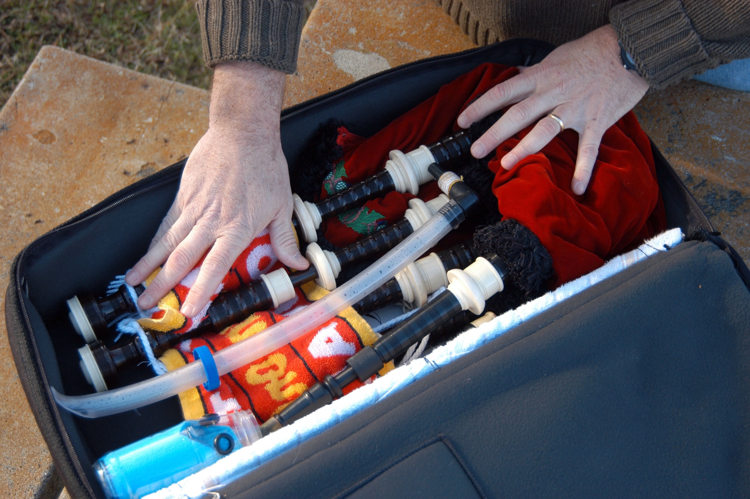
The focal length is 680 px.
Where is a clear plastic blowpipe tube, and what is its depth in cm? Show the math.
Pixel: (271, 332)
Opposite edges: (85, 416), (463, 215)
Size in the image = √((463 − 85)² + (416 − 215)²) = 428 px
Actual size ≈ 43.0 cm
Distance from the camera = focal length × actual size ÷ size in the image = 680 × 43.0 ÷ 428 = 68.3 cm
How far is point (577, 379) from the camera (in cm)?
56.7
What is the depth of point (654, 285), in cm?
60.4
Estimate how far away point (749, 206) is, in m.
0.894
